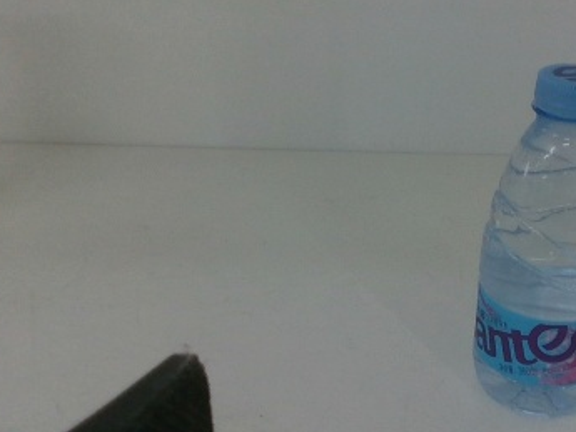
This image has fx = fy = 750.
- left or right the bottle seen at (x=553, y=252): right
- distance from fingertips to the blue cap seen at (x=575, y=87) (cm): 21.1
- fingertip plane to the bottle seen at (x=553, y=252) (cm): 20.3
